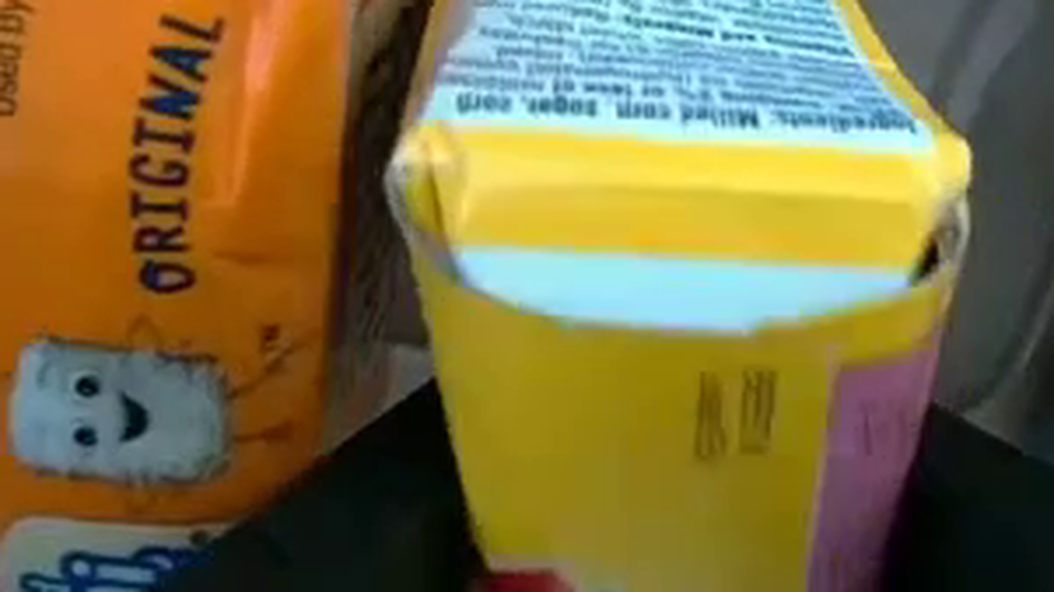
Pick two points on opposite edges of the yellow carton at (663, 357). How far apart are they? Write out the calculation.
Real span ≈ 3.2 cm
Endpoints: (439, 357), (933, 357)
Span in the image = 933 − 439 = 494 px
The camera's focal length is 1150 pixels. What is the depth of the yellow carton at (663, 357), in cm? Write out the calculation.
Depth = focal length × real span / span in the image = 1150 × 3.2 / 494 = 7.4 cm
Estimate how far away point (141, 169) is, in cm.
7.7
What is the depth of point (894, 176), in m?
0.07
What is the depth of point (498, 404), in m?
0.07
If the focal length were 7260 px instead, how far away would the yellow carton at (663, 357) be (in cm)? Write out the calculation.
Depth = focal length × real span / span in the image = 7260 × 3.2 / 494 = 47.0 cm
